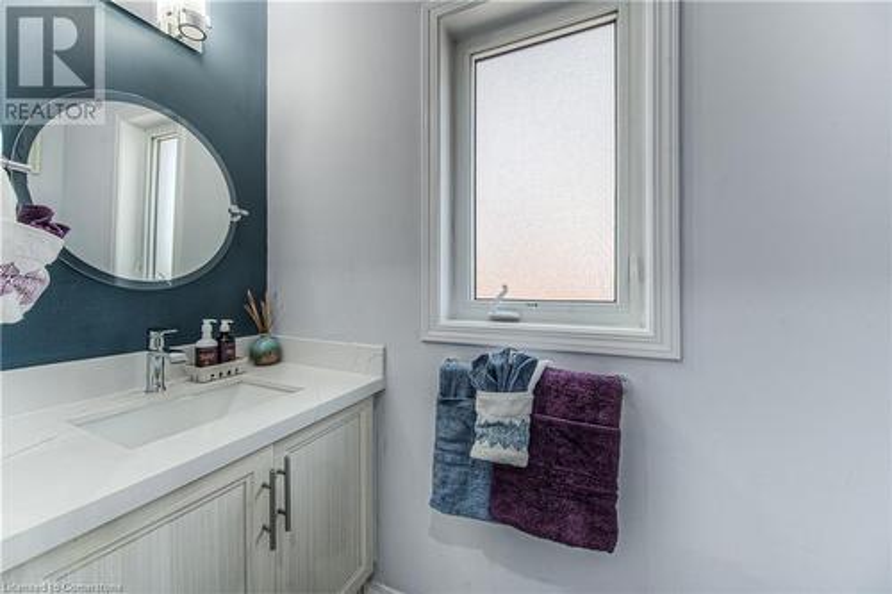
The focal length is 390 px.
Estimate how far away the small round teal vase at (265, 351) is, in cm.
140.9
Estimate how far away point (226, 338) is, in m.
1.273
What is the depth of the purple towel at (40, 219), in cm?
82.5
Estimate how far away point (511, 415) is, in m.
0.967
